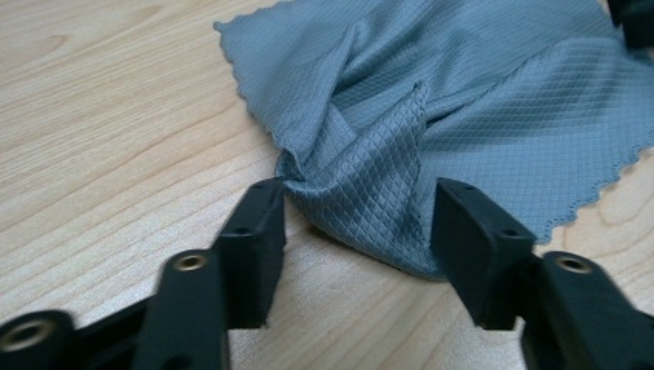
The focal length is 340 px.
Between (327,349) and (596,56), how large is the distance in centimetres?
15.8

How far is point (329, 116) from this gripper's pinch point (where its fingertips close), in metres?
0.035

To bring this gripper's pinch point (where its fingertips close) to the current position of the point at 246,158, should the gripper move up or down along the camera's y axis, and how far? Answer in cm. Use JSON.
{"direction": "up", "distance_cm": 1.8}

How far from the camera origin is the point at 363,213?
91mm

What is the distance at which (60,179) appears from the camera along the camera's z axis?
125mm

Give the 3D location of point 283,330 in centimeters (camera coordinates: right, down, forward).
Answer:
(-1.3, 4.3, 9.8)

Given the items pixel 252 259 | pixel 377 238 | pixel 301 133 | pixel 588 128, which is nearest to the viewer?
pixel 252 259

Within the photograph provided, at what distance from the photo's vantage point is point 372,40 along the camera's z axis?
6.26 inches

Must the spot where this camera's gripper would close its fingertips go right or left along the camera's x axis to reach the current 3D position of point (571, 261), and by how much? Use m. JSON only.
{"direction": "right", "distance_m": 0.037}

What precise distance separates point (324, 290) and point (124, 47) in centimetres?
15.9

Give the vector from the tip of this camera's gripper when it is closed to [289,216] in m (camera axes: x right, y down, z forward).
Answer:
(-0.023, 0.003, 0.001)

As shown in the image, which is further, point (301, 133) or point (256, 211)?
point (301, 133)

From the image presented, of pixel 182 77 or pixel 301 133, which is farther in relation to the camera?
pixel 182 77

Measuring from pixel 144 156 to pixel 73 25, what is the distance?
4.28 inches

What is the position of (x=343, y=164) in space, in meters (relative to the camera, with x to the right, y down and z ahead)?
(0.004, -0.006, 0.089)

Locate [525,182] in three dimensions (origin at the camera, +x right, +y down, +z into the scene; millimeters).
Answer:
(75, -1, 127)

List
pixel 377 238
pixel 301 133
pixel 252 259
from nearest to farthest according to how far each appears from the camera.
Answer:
pixel 252 259 < pixel 377 238 < pixel 301 133

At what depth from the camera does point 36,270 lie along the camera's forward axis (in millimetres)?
106

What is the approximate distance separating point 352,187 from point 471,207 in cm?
2.9

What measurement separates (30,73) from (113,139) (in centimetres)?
6.6

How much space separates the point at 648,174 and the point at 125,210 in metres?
0.199

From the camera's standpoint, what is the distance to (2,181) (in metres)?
0.124

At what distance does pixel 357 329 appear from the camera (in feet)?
0.324

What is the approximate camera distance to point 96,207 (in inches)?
4.69

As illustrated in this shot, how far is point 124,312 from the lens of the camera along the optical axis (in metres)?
0.062

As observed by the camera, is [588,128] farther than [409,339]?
Yes

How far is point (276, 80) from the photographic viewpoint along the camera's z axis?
143mm
